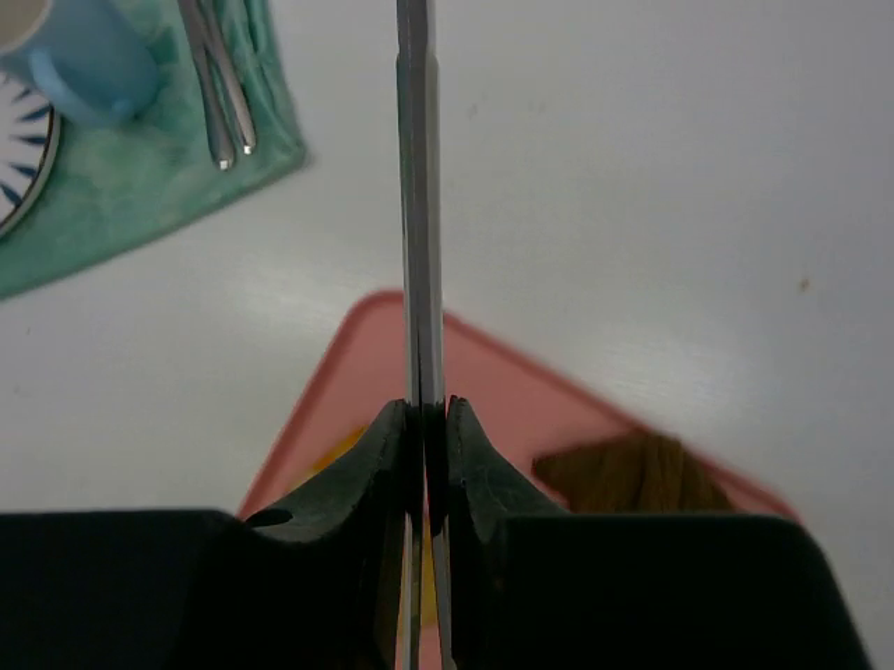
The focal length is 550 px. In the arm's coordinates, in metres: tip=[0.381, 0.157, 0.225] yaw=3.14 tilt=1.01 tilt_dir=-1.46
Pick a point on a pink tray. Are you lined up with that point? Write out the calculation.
Pink tray: pixel (532, 412)
Going straight down, the gripper lands at: (430, 410)
Error right in the picture ≈ 0.022 m
Error up in the picture ≈ -0.002 m
Picture right, in the arm's axes = (cos(yaw), sin(yaw)) = (cos(3.14), sin(3.14)) = (-1.000, 0.002)
Picture up, in the arm's axes = (-sin(yaw), cos(yaw)) = (-0.002, -1.000)
Move = error right * picture right + error up * picture up = 0.022 * (-1.000, 0.002) + (-0.002) * (-0.002, -1.000) = (-0.022, 0.002) m
Target = tip + move = (0.381, 0.157) + (-0.022, 0.002) = (0.359, 0.159) m
Length of the move = sqrt((-0.022)^2 + 0.002^2) = 0.022 m
Lined up (within 0.02 m)? 0.022 >= 0.02, so no
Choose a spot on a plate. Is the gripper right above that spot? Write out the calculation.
Plate: pixel (30, 119)
Going straight down, the gripper lands at: (430, 410)
Error right in the picture ≈ -0.333 m
Error up in the picture ≈ 0.213 m
Picture right, in the arm's axes = (cos(yaw), sin(yaw)) = (cos(3.14), sin(3.14)) = (-1.000, 0.002)
Picture up, in the arm's axes = (-sin(yaw), cos(yaw)) = (-0.002, -1.000)
Move = error right * picture right + error up * picture up = -0.333 * (-1.000, 0.002) + 0.213 * (-0.002, -1.000) = (0.333, -0.214) m
Target = tip + move = (0.381, 0.157) + (0.333, -0.214) = (0.714, -0.057) m
Length of the move = sqrt(0.333^2 + (-0.214)^2) = 0.396 m
Lined up (within 0.02 m)? 0.396 >= 0.02, so no
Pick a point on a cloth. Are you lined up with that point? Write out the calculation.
Cloth: pixel (129, 184)
Going straight down, the gripper lands at: (430, 410)
Error right in the picture ≈ -0.257 m
Error up in the picture ≈ 0.162 m
Picture right, in the arm's axes = (cos(yaw), sin(yaw)) = (cos(3.14), sin(3.14)) = (-1.000, 0.002)
Picture up, in the arm's axes = (-sin(yaw), cos(yaw)) = (-0.002, -1.000)
Move = error right * picture right + error up * picture up = -0.257 * (-1.000, 0.002) + 0.162 * (-0.002, -1.000) = (0.257, -0.163) m
Target = tip + move = (0.381, 0.157) + (0.257, -0.163) = (0.638, -0.006) m
Length of the move = sqrt(0.257^2 + (-0.163)^2) = 0.304 m
Lined up (within 0.02 m)? 0.304 >= 0.02, so no
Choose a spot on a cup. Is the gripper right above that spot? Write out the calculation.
Cup: pixel (76, 49)
Going straight down, the gripper lands at: (430, 410)
Error right in the picture ≈ -0.236 m
Error up in the picture ≈ 0.215 m
Picture right, in the arm's axes = (cos(yaw), sin(yaw)) = (cos(3.14), sin(3.14)) = (-1.000, 0.002)
Picture up, in the arm's axes = (-sin(yaw), cos(yaw)) = (-0.002, -1.000)
Move = error right * picture right + error up * picture up = -0.236 * (-1.000, 0.002) + 0.215 * (-0.002, -1.000) = (0.236, -0.215) m
Target = tip + move = (0.381, 0.157) + (0.236, -0.215) = (0.617, -0.058) m
Length of the move = sqrt(0.236^2 + (-0.215)^2) = 0.319 m
Lined up (within 0.02 m)? 0.319 >= 0.02, so no
